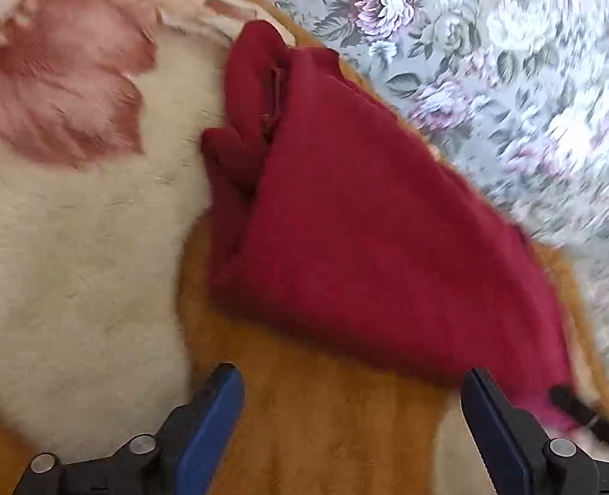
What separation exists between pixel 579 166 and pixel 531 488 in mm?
652

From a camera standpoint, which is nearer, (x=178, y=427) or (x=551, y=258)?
(x=178, y=427)

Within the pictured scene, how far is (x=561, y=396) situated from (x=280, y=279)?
0.199 meters

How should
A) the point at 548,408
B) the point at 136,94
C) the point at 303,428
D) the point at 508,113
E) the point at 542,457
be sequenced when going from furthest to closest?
1. the point at 508,113
2. the point at 548,408
3. the point at 136,94
4. the point at 303,428
5. the point at 542,457

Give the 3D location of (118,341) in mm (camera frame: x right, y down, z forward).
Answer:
(-56, 26, 98)

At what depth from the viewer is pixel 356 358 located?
0.155m

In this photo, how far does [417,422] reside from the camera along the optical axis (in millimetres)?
157

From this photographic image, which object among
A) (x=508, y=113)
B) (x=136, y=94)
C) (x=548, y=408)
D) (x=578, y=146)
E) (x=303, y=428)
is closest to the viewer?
(x=303, y=428)

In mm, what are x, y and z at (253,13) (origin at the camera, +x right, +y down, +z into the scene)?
(-56, -227, 310)

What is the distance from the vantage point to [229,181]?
6.28 inches

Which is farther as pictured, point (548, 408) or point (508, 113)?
point (508, 113)

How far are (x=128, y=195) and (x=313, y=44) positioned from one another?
330 millimetres

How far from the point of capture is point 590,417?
160mm

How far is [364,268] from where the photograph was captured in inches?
6.20

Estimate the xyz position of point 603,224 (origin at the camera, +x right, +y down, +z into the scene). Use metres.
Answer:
(0.579, -0.062, 0.560)

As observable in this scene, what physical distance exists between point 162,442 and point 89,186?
0.085 meters

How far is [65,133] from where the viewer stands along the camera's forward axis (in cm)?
11.0

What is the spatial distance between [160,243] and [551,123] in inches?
23.08

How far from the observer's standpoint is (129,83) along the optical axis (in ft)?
0.473

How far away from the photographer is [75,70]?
0.126m

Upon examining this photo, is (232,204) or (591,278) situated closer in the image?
(232,204)

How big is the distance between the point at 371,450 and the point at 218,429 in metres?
0.078

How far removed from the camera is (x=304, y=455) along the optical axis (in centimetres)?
11.8
